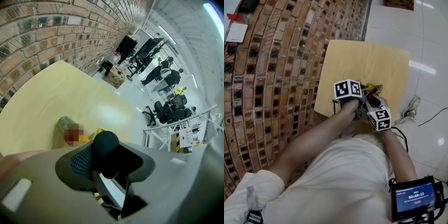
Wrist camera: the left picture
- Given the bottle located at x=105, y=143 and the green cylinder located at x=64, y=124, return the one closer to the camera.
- the bottle
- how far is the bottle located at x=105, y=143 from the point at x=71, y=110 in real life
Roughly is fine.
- 23cm
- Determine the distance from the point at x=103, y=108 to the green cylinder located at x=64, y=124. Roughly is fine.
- 20cm
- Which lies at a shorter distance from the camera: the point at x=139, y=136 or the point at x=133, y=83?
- the point at x=139, y=136
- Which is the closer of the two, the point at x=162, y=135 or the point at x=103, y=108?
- the point at x=103, y=108
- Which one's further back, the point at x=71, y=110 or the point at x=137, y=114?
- the point at x=137, y=114
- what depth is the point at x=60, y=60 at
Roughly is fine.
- 30cm
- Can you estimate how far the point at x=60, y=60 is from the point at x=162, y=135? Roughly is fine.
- 295cm
